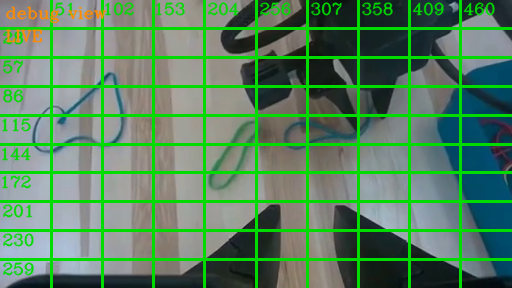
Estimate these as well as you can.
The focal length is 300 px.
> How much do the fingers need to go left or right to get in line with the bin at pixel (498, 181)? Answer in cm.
right by 14.6
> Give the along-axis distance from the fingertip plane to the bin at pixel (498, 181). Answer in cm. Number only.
9.6
